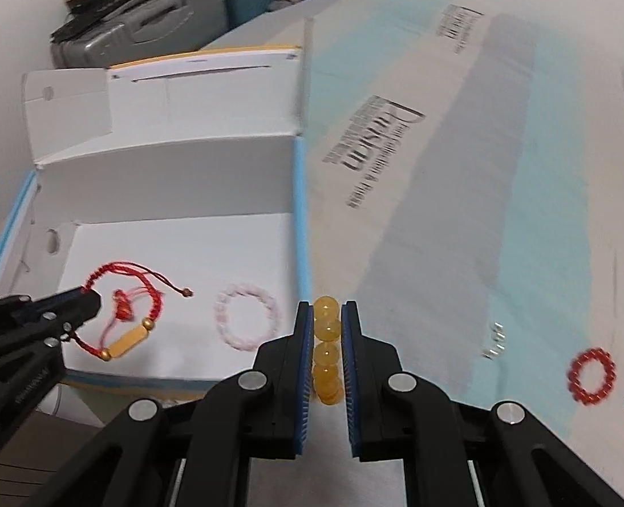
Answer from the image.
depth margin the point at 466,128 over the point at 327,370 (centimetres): 40.8
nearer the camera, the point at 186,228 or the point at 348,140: point at 186,228
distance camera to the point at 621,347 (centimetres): 30.4
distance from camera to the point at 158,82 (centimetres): 49.1
